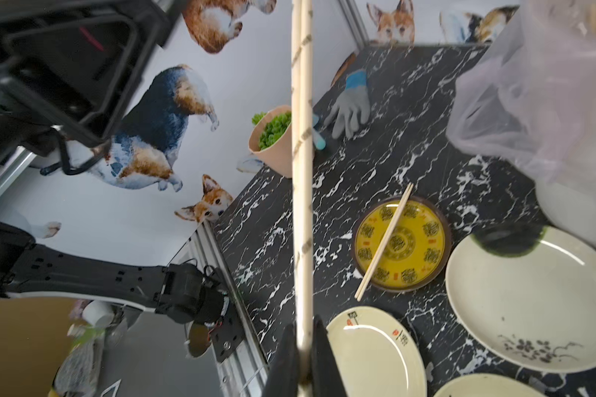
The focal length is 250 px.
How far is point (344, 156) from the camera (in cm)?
57.7
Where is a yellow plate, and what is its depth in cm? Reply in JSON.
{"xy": [418, 248], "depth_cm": 37.6}
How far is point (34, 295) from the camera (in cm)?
35.4
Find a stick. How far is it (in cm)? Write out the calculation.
Location: (405, 195)
Endpoints: (357, 299), (412, 184)
Size in pixels = √((412 − 357)² + (299 − 184)²) = 127 px
Physical size ≈ 19.5 cm
Depth = focal length × physical size ÷ size in pixels = 250 × 19.5 ÷ 127 = 38.4 cm
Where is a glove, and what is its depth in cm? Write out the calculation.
Location: (351, 108)
Endpoints: (337, 138), (366, 81)
Size in pixels = √((366 − 337)² + (138 − 81)²) = 64 px
Physical size ≈ 16.7 cm
Depth = focal length × physical size ÷ size in pixels = 250 × 16.7 ÷ 64 = 65.2 cm
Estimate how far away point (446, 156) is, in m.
0.43
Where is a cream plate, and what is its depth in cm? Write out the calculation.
Location: (537, 294)
Endpoints: (507, 360), (570, 234)
Size in pixels = √((570 − 507)² + (360 − 234)²) = 141 px
Physical size ≈ 14.8 cm
Depth = focal length × physical size ÷ size in pixels = 250 × 14.8 ÷ 141 = 26.2 cm
